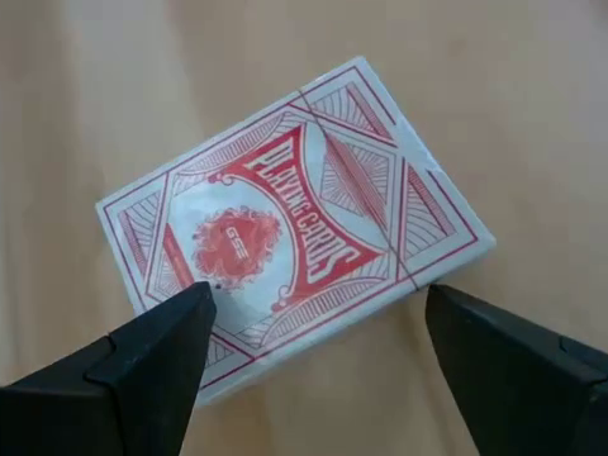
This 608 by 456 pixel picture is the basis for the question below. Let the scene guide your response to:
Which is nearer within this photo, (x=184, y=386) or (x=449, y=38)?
(x=184, y=386)

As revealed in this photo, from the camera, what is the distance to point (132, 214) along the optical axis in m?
0.121

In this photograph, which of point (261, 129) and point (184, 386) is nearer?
point (184, 386)

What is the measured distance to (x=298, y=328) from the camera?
0.345 feet

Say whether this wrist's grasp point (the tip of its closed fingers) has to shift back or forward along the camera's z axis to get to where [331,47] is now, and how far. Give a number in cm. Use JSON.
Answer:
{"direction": "forward", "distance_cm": 3.3}

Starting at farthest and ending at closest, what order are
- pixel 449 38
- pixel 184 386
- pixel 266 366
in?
pixel 449 38, pixel 266 366, pixel 184 386

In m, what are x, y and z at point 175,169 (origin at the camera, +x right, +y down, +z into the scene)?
(-0.039, -0.018, 0.122)

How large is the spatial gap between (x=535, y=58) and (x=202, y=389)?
0.463 feet

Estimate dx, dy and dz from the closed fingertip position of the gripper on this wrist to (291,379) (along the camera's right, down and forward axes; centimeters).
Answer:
(-0.9, 2.5, 1.2)

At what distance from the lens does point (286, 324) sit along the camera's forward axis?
10.6 cm

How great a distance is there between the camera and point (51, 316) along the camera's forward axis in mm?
136

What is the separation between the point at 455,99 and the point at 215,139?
77mm

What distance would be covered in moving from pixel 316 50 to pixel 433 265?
8.6 centimetres

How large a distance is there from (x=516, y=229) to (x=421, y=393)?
5.5cm

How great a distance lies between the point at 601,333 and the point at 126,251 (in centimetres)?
13.6

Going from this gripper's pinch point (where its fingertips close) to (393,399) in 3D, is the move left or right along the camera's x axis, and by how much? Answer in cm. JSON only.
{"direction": "right", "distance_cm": 2.0}

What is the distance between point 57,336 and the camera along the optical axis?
13.4 centimetres

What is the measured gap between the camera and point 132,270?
11.7 centimetres

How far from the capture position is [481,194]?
0.126m

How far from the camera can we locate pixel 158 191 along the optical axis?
121 millimetres

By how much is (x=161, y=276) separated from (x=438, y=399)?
0.086m

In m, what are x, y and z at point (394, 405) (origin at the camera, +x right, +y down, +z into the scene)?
(0.026, 0.051, 0.118)

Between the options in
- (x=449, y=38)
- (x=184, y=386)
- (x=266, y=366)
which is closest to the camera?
(x=184, y=386)

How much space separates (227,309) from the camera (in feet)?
0.357

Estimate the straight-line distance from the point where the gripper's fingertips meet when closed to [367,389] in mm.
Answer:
31

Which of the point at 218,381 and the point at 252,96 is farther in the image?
the point at 252,96

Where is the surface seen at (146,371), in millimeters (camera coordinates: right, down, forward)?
(-26, 23, 66)
